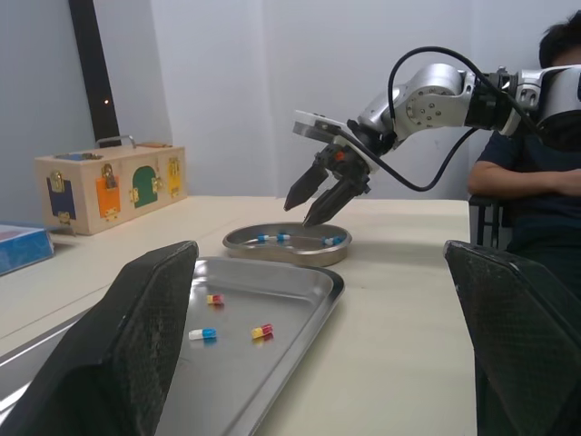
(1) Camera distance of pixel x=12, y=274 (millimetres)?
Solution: 490 millimetres
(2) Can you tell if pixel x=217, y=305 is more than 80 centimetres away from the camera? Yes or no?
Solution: no
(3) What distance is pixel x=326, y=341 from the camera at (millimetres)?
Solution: 285 millimetres
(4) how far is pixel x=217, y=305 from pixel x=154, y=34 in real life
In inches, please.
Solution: 31.6 inches
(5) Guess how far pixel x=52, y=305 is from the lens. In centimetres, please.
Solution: 38.6 centimetres
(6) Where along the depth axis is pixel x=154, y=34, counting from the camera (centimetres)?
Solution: 88.2 centimetres
